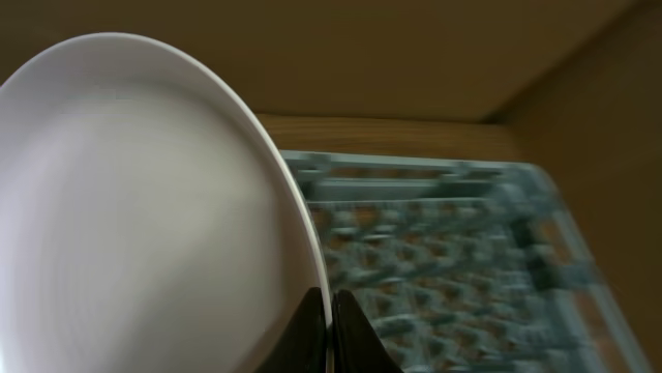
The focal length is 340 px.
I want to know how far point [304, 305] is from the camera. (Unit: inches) About 3.2in from the camera.
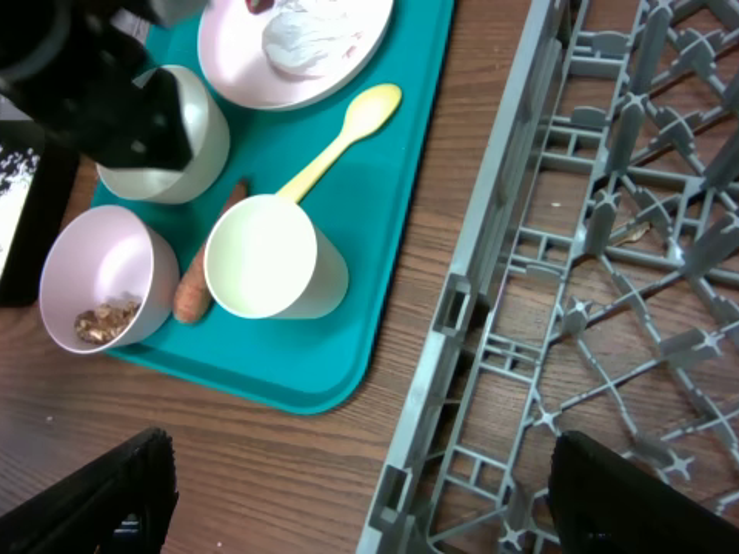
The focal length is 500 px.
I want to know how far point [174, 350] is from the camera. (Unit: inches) About 16.0in from the camera.
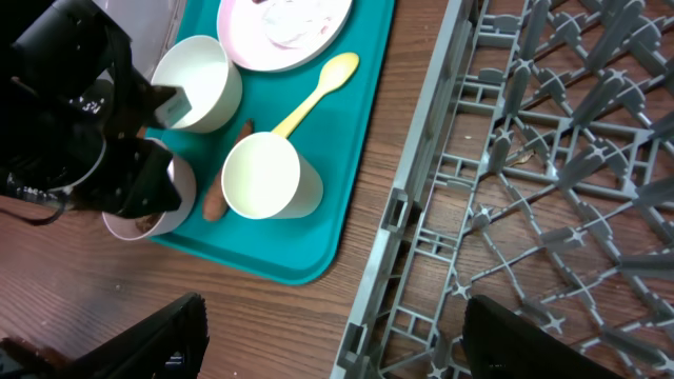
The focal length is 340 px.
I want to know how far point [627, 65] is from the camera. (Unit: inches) About 11.3in from the camera.
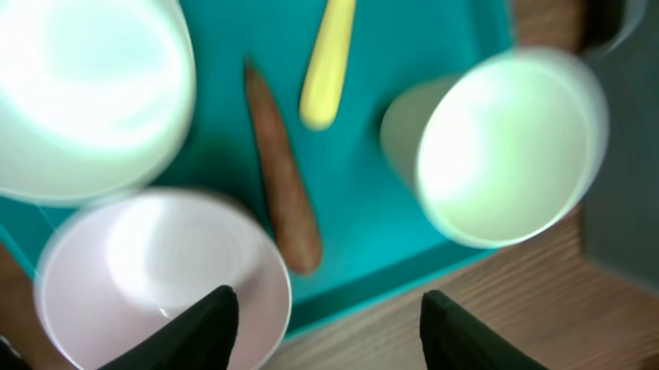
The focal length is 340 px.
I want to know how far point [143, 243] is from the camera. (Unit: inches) About 7.4in from the camera.
